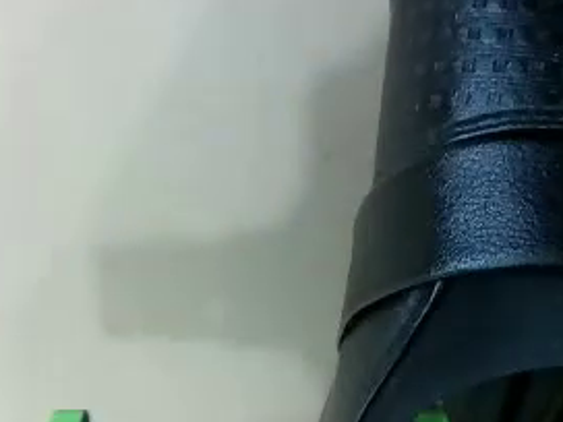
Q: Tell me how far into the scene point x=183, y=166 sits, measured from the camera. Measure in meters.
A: Somewhere near 0.196 meters.
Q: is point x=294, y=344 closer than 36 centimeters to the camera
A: yes
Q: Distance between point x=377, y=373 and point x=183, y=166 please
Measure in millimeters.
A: roughly 95 millimeters
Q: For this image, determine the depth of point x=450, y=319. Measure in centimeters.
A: Close to 11.3 centimeters.
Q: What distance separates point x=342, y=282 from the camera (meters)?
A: I'd say 0.206 meters.
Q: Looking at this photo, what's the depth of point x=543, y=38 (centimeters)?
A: That's 12.5 centimeters.
